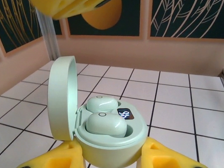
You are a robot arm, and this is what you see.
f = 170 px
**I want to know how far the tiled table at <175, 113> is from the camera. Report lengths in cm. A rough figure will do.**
About 43 cm.

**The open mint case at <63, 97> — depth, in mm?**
Looks like 65 mm.

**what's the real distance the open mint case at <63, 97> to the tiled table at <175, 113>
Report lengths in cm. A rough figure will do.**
approx 42 cm

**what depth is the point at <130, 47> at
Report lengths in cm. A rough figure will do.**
Roughly 69 cm from the viewpoint.

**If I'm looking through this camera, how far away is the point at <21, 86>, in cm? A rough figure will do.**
Depth: 59 cm.

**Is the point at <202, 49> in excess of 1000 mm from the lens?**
No

